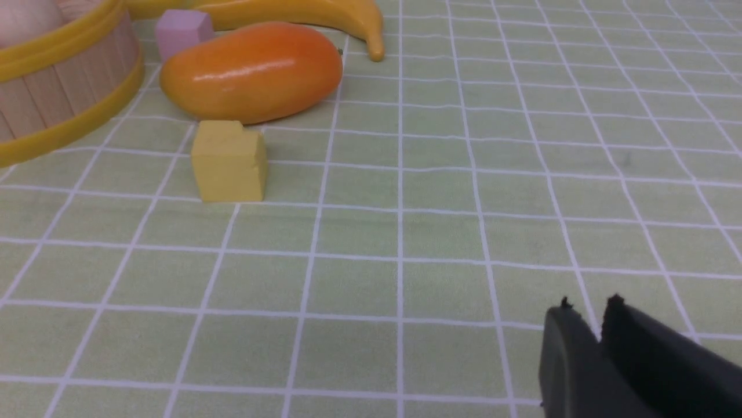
A gripper closing on the yellow cube near [228, 161] needs an opening of about 4.5 cm.
